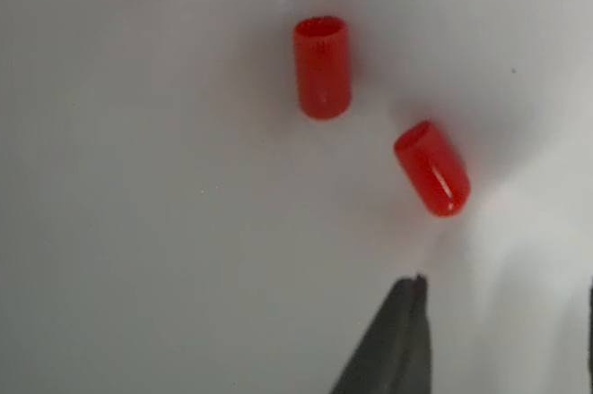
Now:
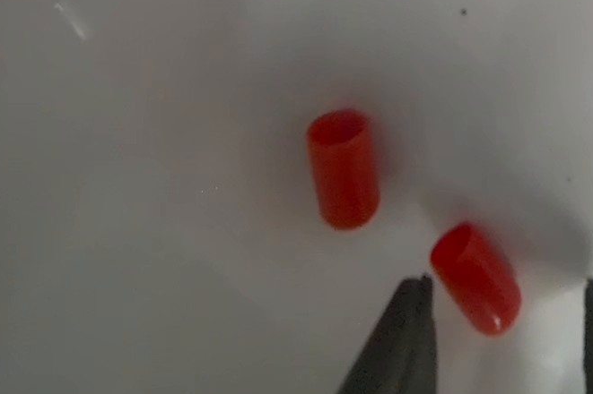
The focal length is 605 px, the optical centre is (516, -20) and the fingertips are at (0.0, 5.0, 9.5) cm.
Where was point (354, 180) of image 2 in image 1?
[331, 70]
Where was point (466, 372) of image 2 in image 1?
[419, 257]
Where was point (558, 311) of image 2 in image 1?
[500, 202]
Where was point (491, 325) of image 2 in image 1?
[443, 208]
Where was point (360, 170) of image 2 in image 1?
[336, 62]
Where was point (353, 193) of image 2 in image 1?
[330, 83]
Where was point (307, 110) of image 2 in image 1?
[290, 16]
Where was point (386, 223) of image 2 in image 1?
[356, 115]
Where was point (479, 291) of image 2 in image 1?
[433, 178]
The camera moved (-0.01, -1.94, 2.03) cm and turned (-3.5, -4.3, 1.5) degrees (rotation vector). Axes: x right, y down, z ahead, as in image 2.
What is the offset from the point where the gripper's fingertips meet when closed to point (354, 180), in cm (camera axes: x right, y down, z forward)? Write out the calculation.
Same point in image 1: (331, 70)
Lens distortion: small
Corrected for the turn = (331, 70) rotated by (3.5, 4.3, -1.5) degrees = (383, 35)
Disparity in y = 35 - 180 = -145 px
Pixels from centre = 35 - (-20) = 55 px
Depth = (focal length * move down - pixels from centre * move ahead) / disparity = (605 * (-1.94) - 55 * 2.03) / (-145) = (-1173.7 - 111.65) / (-145) = -1285.35 / (-145) = 8.9 cm
Right of the camera = (x - centre x) * depth / focal length = (354 - 516) * 8.9 / 605 = -2.4 cm
Down from the camera = (y - centre y) * depth / focal length = (180 - (-20)) * 8.9 / 605 = 2.9 cm
Offset = (right, down, depth) - fingertips = (-2.4, 2.9, 8.9) - (0.0, 5.0, 9.5) = (-2.4, -2.1, -0.6) cm
Between the fingers? no
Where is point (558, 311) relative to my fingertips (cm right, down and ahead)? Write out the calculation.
Same point in image 1: (500, 202)
Lens distortion: small
Corrected for the turn = (500, 202) rotated by (3.5, 4.3, -1.5) degrees = (551, 161)
Disparity in y = 161 - 311 = -150 px
Pixels from centre = 161 - (-20) = 181 px
Depth = (focal length * move down - pixels from centre * move ahead) / disparity = (605 * (-1.94) - 181 * 2.03) / (-150) = (-1173.7 - 367.43) / (-150) = -1541.13 / (-150) = 10.3 cm
Right of the camera ~ 0.7 cm
Down from the camera ~ 5.3 cm
Offset = (right, down, depth) - fingertips = (0.7, 5.3, 10.3) - (0.0, 5.0, 9.5) = (0.7, 0.3, 0.8) cm
Between the fingers? maybe
